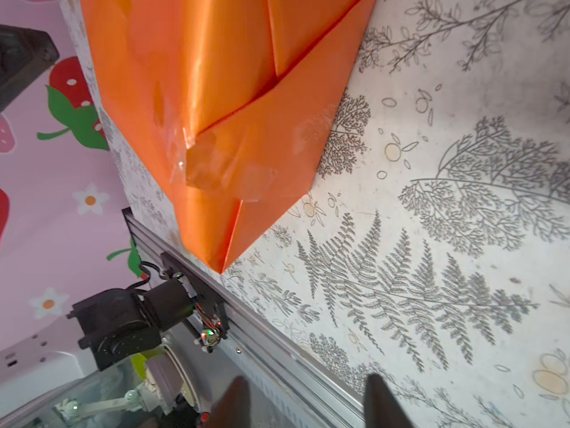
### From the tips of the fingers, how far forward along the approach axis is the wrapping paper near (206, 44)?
Estimated 1.8 in.

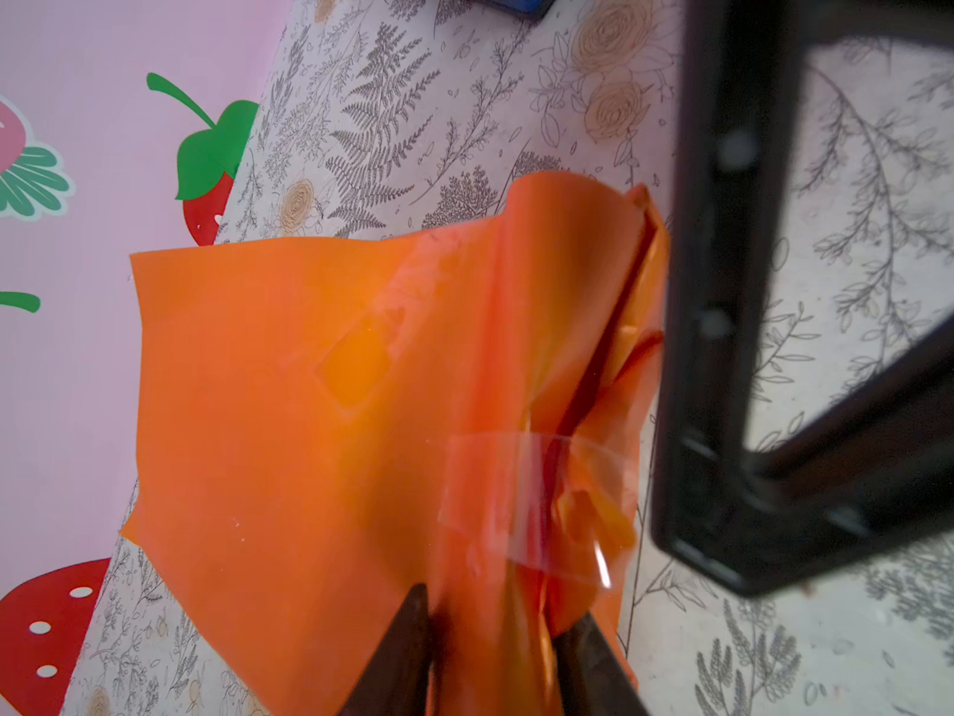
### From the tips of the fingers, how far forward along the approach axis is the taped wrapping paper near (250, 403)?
Estimated 2.4 in.

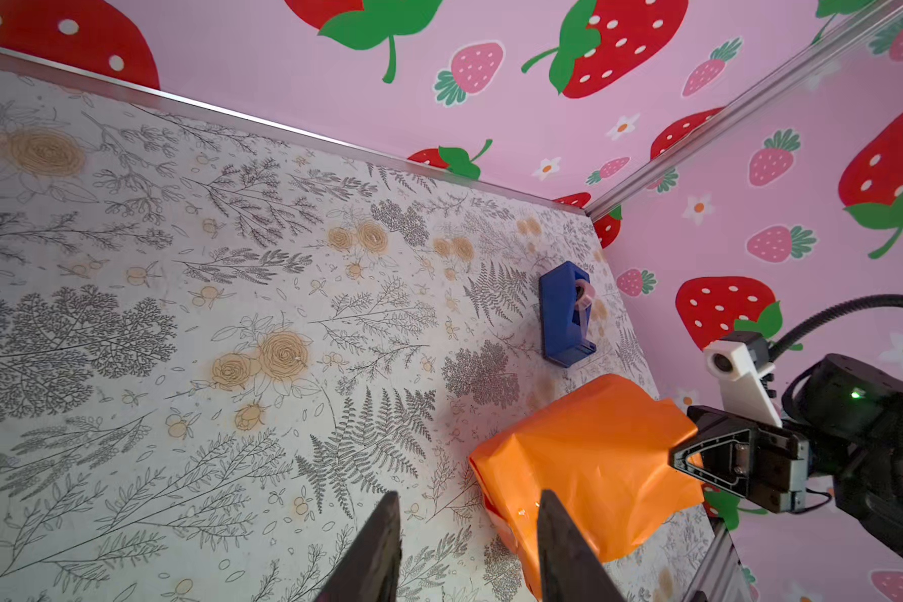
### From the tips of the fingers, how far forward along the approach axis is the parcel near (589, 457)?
Estimated 6.2 in.

